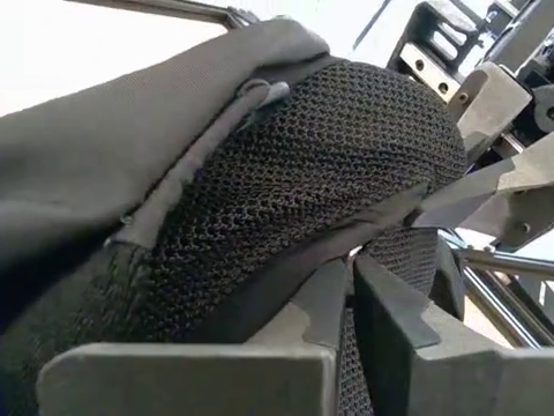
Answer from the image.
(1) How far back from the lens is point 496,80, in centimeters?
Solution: 17.8
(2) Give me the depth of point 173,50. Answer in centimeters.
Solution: 50.0
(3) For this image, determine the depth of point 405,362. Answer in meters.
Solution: 0.053
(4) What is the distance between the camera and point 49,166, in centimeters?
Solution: 11.5
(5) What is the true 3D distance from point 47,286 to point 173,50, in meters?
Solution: 0.454
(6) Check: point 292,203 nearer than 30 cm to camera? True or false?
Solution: True
